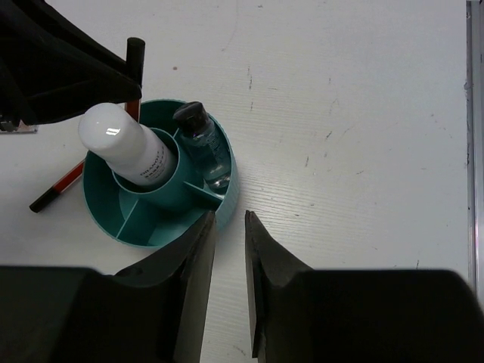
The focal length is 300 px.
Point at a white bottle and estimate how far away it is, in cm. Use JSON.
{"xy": [131, 149], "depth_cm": 20.8}
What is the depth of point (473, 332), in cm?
2.9
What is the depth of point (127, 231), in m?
0.278
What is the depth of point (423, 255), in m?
0.327
